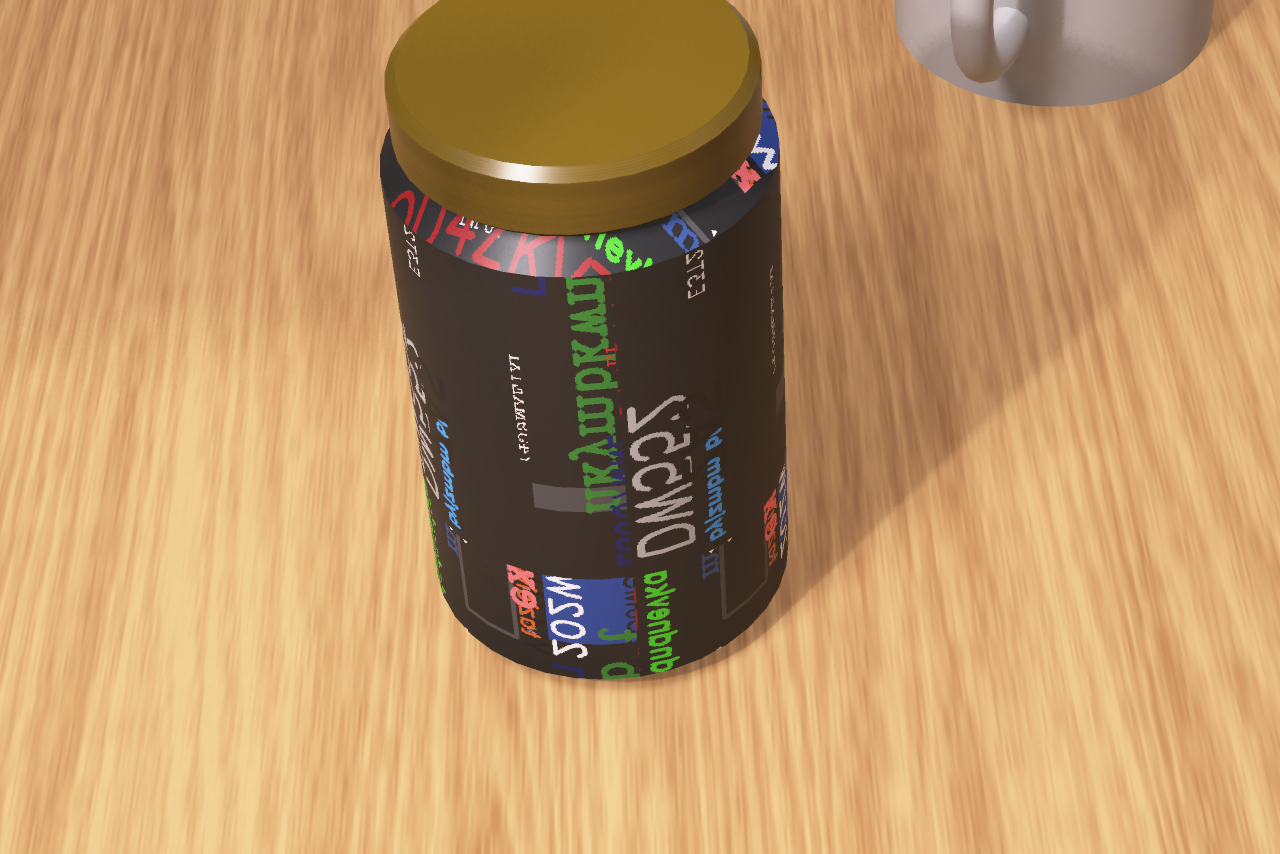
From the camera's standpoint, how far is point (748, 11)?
724mm

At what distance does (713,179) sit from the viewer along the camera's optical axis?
0.482 m

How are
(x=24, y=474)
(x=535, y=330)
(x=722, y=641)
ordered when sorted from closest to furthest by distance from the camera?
(x=535, y=330), (x=722, y=641), (x=24, y=474)

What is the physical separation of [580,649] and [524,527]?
0.107ft

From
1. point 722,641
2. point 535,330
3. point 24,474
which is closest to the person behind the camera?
point 535,330

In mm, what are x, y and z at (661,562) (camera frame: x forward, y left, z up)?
(529, -4, -26)

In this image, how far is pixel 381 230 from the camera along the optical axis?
665 mm

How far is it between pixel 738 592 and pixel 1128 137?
0.628ft

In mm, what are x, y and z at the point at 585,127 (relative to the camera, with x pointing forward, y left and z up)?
(477, 9, 51)

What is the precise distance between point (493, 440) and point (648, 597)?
47 millimetres

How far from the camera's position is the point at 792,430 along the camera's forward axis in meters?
0.607

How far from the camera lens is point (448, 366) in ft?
1.664

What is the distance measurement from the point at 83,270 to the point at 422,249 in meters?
0.192

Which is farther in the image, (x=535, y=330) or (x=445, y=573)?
(x=445, y=573)

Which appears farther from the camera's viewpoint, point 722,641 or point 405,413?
point 405,413

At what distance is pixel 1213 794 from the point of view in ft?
1.733

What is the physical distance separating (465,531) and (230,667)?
0.063 m

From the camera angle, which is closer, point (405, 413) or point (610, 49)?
point (610, 49)

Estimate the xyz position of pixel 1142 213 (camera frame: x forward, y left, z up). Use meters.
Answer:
(0.655, -0.117, 0.050)

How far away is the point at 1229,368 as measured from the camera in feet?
2.016

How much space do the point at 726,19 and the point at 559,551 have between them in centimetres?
10.4

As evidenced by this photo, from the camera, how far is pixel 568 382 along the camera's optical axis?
496 millimetres

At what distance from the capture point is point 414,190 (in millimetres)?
493
